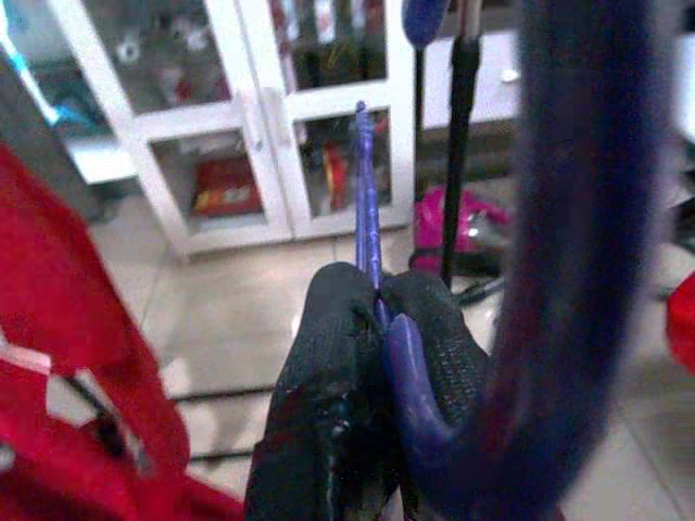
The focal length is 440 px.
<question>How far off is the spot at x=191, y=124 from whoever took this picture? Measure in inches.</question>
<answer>around 39.6 in</answer>
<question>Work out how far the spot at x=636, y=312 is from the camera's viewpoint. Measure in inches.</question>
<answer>around 1.8 in</answer>
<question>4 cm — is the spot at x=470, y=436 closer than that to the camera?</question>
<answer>nope</answer>
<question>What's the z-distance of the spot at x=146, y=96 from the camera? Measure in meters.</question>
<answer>around 1.001 m</answer>
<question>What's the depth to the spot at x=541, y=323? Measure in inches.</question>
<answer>around 1.9 in</answer>
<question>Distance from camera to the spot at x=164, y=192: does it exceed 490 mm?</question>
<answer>yep</answer>
